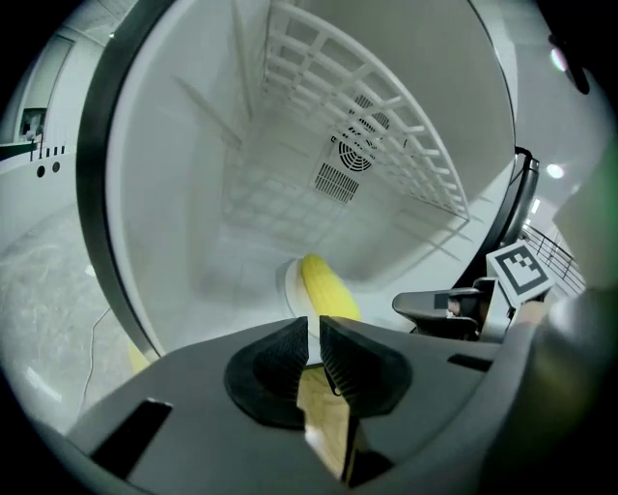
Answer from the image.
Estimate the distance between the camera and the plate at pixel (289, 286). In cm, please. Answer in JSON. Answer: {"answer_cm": 19.4}
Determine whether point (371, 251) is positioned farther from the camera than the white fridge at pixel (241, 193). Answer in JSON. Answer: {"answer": true}
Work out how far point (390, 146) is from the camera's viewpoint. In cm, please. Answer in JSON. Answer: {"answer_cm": 18.6}
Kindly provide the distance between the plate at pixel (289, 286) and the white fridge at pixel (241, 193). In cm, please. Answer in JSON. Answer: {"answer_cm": 15.6}
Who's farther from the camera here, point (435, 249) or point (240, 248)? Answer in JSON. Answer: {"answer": "point (435, 249)"}
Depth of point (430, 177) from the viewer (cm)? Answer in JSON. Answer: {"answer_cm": 19.4}
